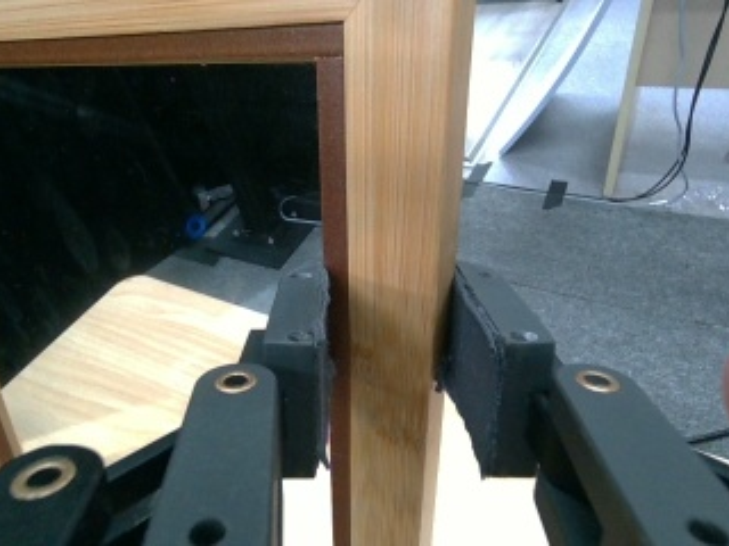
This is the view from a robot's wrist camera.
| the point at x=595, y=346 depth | 3.7 feet |
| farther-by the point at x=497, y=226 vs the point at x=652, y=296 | 0.9 feet |
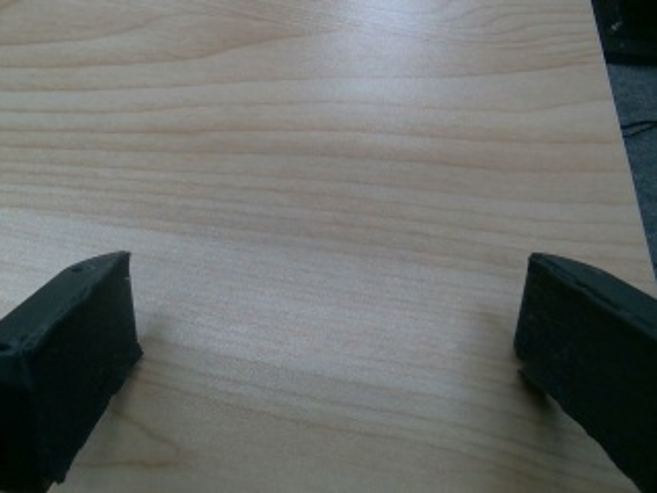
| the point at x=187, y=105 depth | 0.4 feet |
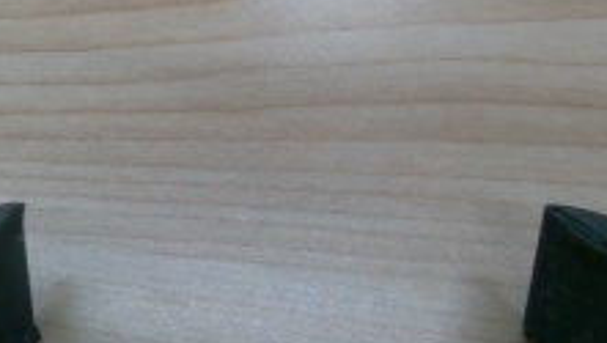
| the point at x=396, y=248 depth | 0.4 feet |
